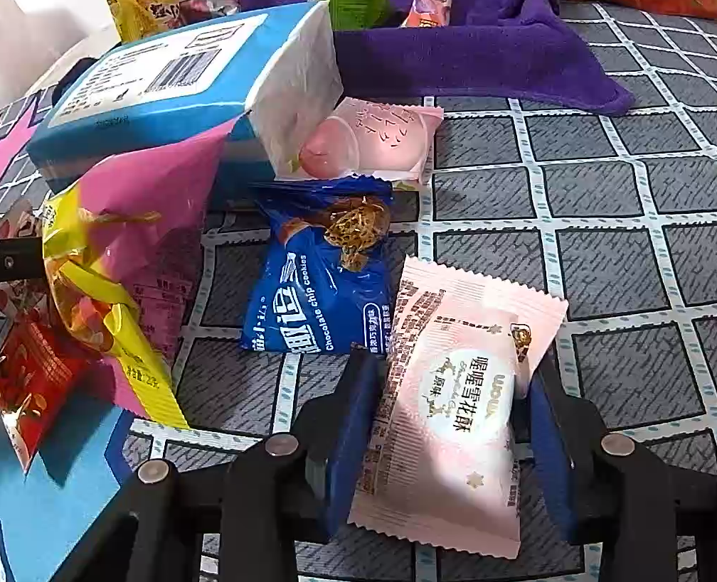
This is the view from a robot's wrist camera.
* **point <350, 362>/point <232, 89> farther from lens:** Point <232, 89>.
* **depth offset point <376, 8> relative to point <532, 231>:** 0.09 meters.
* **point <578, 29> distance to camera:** 0.23 meters.
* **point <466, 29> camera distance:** 0.17 meters.
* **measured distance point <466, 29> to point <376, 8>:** 0.09 meters.
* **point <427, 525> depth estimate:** 0.10 meters.
